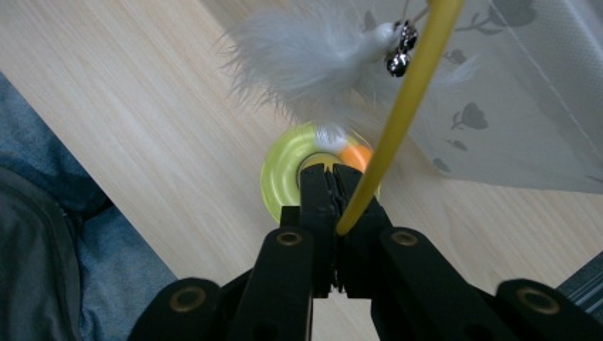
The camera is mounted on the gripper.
closest to cam between the spot at pixel (x=131, y=232) and the spot at pixel (x=414, y=243)? Answer: the spot at pixel (x=414, y=243)
Where along the depth axis is the spot at pixel (x=187, y=120), counting from the camera in cm? Answer: about 30.6 cm
Depth order question: does the spot at pixel (x=290, y=230) come after the spot at pixel (x=462, y=252) going away from the camera? Answer: nope
Q: distance between the spot at pixel (x=258, y=104) and the spot at pixel (x=73, y=273) in cm? Answer: about 27.0 cm
